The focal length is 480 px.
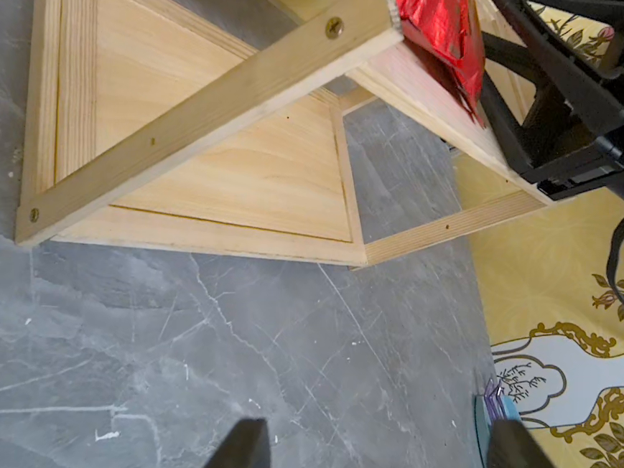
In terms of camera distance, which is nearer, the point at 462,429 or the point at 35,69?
the point at 35,69

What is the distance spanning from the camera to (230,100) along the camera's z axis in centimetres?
17.6

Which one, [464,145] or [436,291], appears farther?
[436,291]

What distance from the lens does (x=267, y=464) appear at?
0.11 meters

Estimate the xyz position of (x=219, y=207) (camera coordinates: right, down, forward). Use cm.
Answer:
(-6.4, -2.0, 35.7)

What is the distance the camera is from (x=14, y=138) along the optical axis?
0.919 ft

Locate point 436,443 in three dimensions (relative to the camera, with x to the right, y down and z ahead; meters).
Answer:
(0.142, 0.215, 0.551)

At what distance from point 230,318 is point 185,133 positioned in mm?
200

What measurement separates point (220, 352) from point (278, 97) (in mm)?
229

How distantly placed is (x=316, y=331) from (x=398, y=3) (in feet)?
1.08

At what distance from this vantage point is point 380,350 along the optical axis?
1.681 ft

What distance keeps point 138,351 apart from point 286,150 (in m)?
0.20

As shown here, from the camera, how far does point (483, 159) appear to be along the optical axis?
24.9 cm

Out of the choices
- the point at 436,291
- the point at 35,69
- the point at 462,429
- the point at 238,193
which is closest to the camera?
the point at 35,69

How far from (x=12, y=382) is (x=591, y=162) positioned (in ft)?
0.96

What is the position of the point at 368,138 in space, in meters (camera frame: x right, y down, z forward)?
(0.078, -0.120, 0.622)

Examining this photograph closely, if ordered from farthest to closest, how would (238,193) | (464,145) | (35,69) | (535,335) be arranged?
1. (535,335)
2. (238,193)
3. (35,69)
4. (464,145)

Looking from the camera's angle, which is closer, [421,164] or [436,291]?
[436,291]

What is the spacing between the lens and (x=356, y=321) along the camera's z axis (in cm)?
49.1

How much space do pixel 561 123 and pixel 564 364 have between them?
2.023 ft

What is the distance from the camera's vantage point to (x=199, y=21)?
382mm

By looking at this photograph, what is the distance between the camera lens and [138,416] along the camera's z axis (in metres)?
0.30

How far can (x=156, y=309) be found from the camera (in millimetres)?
323
